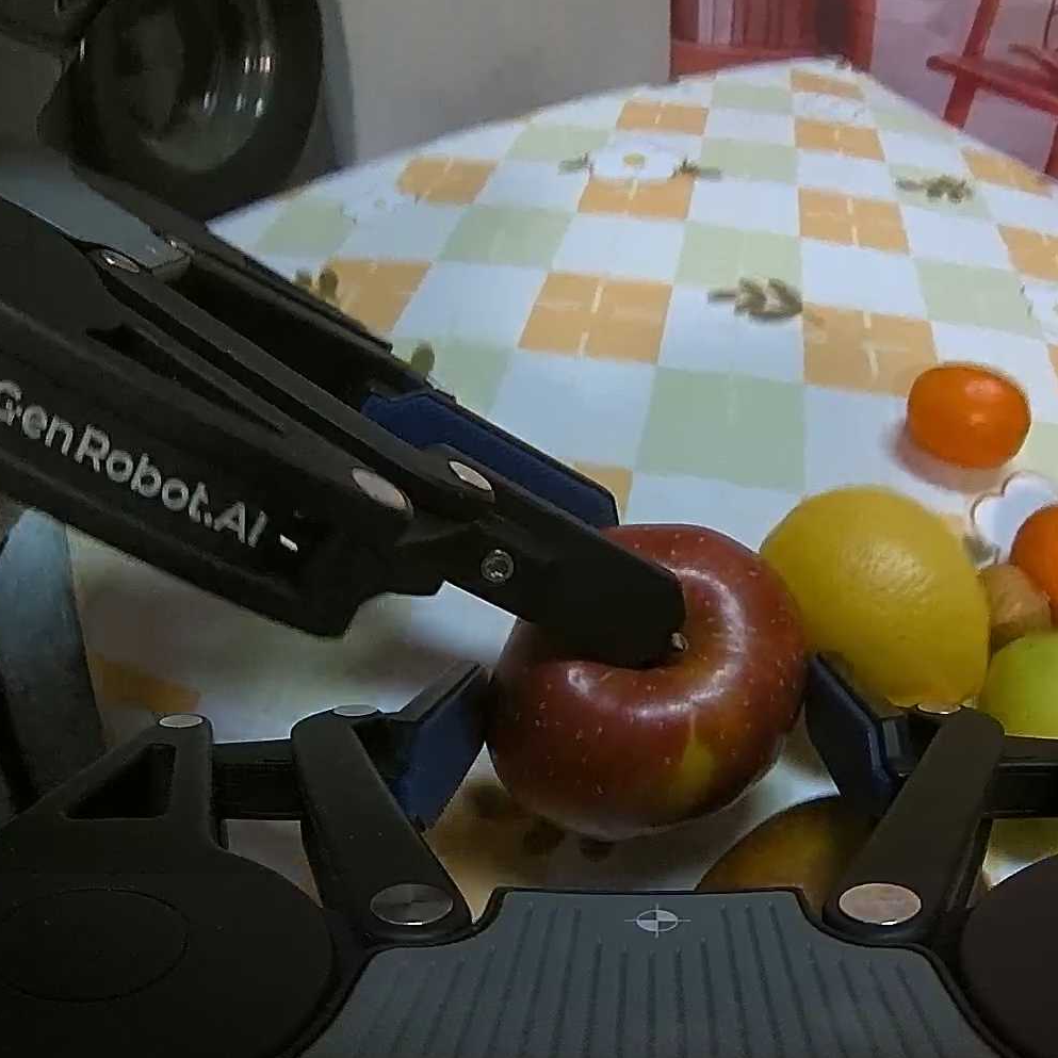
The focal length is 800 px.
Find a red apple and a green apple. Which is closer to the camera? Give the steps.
Red apple: at (609, 752), depth ~ 11.9 cm
Green apple: at (1047, 680), depth ~ 16.5 cm
Comparison: 11.9 < 16.5
Closer: red apple
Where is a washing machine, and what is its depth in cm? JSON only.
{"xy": [195, 83], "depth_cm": 96.1}
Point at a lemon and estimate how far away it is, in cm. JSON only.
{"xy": [888, 588], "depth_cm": 17.1}
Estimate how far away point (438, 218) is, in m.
0.378
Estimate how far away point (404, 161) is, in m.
0.428
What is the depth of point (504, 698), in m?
0.126
